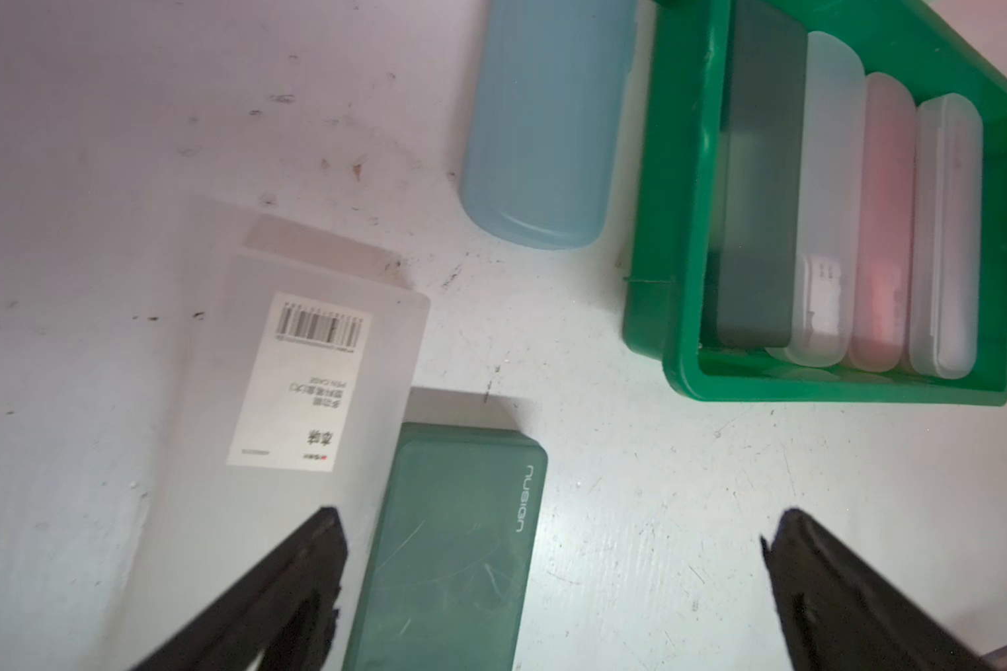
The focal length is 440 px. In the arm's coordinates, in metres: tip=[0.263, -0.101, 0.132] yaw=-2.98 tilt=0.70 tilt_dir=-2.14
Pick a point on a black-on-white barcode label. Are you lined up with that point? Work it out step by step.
Black-on-white barcode label: pixel (300, 387)
Going straight down, the gripper lands at: (425, 411)
Error right in the image: about -0.050 m
Error up in the image: about 0.019 m
Image right, in the arm's axes = (cos(yaw), sin(yaw)) = (cos(-2.98), sin(-2.98)) = (-0.987, -0.161)
Image up, in the arm's axes = (-sin(yaw), cos(yaw)) = (0.161, -0.987)
Move = error right * image right + error up * image up = -0.050 * (-0.987, -0.161) + 0.019 * (0.161, -0.987) = (0.052, -0.011) m
Target = tip + move = (0.263, -0.101) + (0.052, -0.011) = (0.315, -0.112) m
Length of the move = sqrt(0.052^2 + (-0.011)^2) = 0.053 m
Lined up (within 0.02 m)? 0.053 >= 0.02, so no
